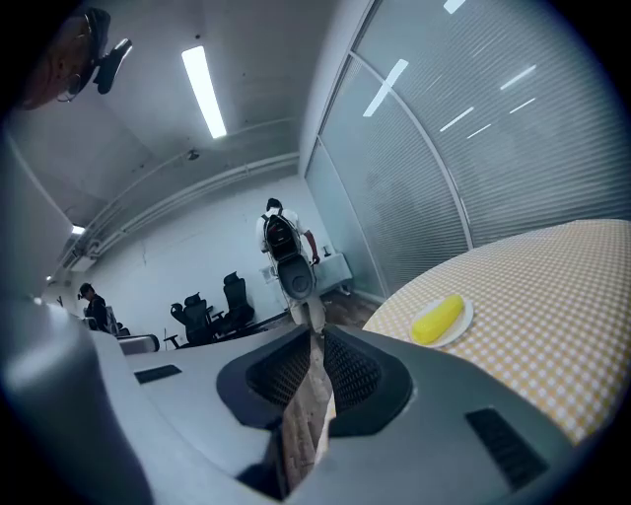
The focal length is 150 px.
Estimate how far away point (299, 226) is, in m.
1.640
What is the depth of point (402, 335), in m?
0.282
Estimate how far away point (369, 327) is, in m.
0.371
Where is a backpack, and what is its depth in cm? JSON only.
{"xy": [283, 246], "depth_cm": 144.8}
